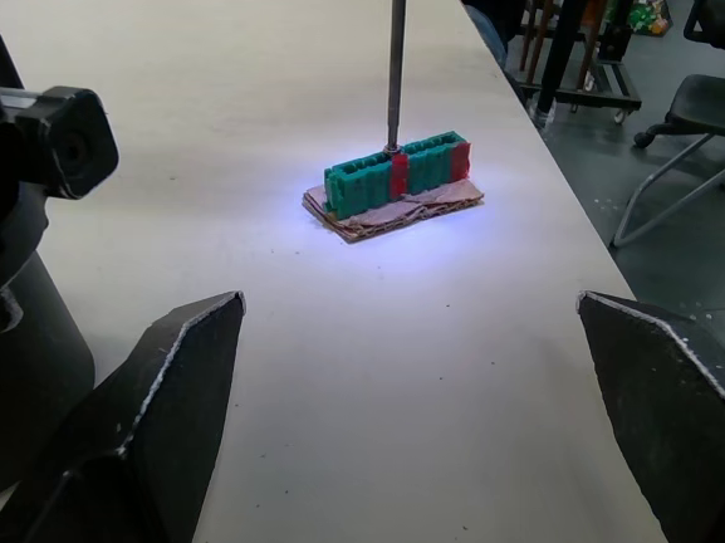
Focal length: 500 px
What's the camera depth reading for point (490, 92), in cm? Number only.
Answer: 23.3
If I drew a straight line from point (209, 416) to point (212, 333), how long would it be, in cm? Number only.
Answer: 1.4
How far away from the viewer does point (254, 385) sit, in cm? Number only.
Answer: 10.6
